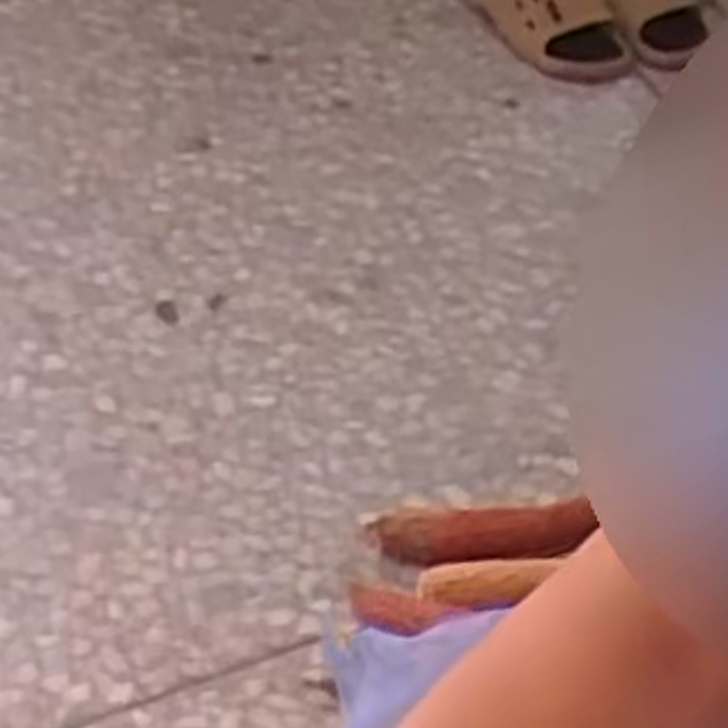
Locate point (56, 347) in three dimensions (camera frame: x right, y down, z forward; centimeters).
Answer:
(-26.2, -1.3, 122.8)

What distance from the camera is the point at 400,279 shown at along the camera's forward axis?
51.39 inches

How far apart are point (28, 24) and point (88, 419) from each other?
691mm

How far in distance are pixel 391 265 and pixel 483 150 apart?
21.3cm

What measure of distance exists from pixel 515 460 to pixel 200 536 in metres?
0.27

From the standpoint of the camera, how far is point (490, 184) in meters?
1.40

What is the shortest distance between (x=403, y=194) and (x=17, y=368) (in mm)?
418

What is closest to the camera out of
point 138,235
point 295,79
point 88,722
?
point 88,722

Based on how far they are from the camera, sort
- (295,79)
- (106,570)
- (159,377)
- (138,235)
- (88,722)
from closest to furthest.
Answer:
(88,722) → (106,570) → (159,377) → (138,235) → (295,79)

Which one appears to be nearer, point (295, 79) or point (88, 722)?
point (88, 722)

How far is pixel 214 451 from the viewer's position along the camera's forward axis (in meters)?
1.14

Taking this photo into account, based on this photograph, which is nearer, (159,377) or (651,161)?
(159,377)

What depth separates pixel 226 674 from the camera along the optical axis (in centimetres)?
97.3

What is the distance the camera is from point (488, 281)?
50.96 inches

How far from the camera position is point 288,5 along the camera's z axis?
66.59 inches

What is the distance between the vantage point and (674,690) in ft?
1.12

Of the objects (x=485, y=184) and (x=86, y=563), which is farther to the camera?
(x=485, y=184)

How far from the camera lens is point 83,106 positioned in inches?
58.96

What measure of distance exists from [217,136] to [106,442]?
18.34 inches

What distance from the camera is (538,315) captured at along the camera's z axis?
125.9 centimetres

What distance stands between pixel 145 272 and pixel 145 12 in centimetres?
46.8

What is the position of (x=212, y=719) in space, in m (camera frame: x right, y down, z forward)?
(-0.102, 0.242, 0.947)

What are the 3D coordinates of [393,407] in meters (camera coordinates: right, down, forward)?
(0.026, 0.037, 1.174)
